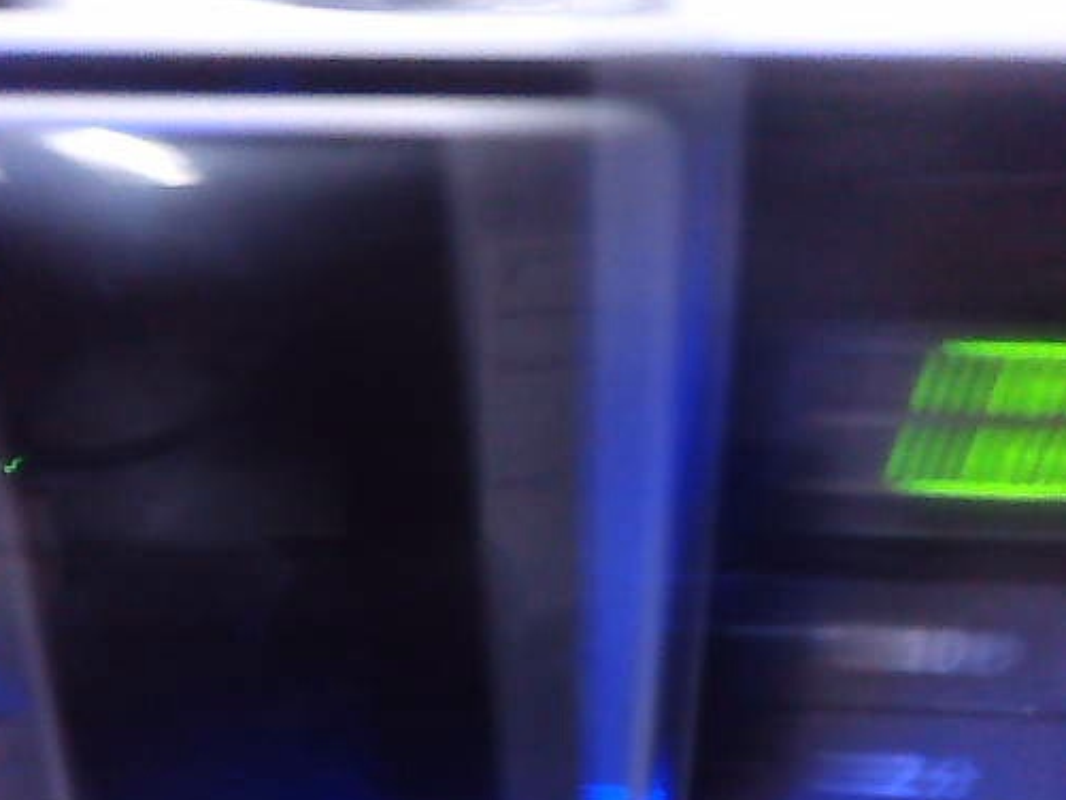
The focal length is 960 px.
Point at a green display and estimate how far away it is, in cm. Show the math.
Position in the image: (1026, 422)
Edge pixels: (1023, 500), (1026, 338)
Size in the image = sqrt((1026 - 1023)^2 + (500 - 338)^2) = 162 px
Real size ≈ 1.4 cm
Depth = focal length * real size / size in the image = 960 * 1.4 / 162 = 8.3 cm
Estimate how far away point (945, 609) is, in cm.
9.0
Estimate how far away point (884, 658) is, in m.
0.092
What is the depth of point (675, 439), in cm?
8.5
